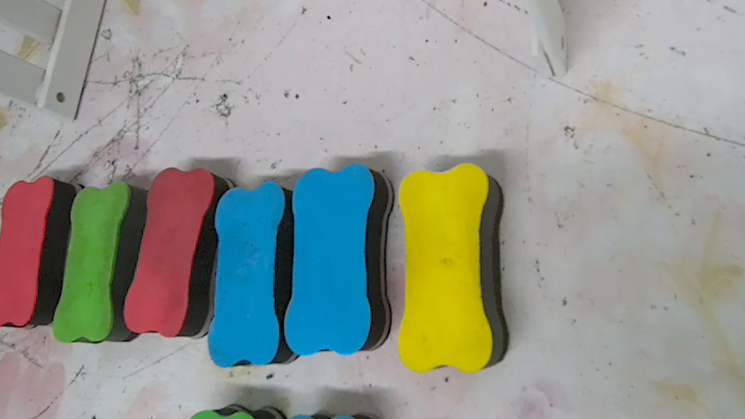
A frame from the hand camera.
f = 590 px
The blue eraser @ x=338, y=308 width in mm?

Roughly 37 millimetres

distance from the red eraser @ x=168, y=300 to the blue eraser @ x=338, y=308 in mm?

Roughly 87 millimetres

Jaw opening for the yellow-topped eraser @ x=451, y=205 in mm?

Roughly 35 millimetres

